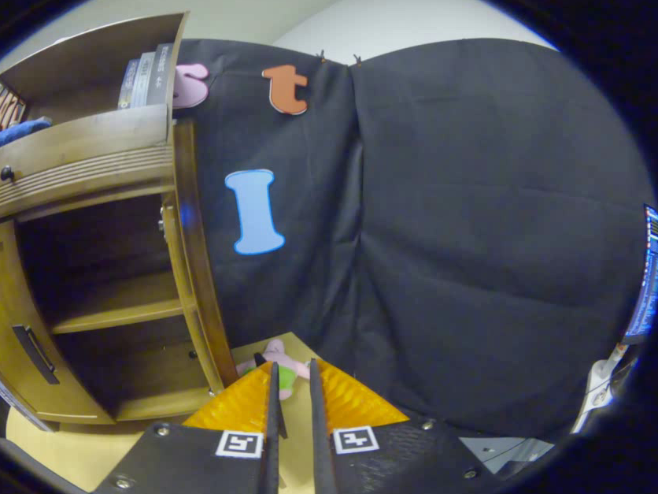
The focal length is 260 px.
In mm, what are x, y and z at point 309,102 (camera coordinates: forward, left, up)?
(926, 53, 710)

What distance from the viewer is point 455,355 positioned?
73.0cm

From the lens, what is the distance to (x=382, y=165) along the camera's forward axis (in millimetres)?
927

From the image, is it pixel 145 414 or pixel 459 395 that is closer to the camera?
pixel 145 414

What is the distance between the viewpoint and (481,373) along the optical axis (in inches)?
25.36

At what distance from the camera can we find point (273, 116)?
33.24 inches

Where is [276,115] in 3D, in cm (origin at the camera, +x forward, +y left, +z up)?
(85.0, 18.0, 58.6)

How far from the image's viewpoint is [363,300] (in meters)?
1.08

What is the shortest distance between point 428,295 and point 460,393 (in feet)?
1.49

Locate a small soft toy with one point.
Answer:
(289,369)

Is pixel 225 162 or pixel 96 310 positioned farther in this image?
pixel 225 162

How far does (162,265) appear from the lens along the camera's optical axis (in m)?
0.60

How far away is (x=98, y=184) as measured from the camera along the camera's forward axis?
0.765 feet

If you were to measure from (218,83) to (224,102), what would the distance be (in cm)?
12.1

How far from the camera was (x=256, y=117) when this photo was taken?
81.2 centimetres

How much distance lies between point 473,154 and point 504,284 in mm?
446

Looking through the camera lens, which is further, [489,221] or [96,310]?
[489,221]

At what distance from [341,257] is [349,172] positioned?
0.40m
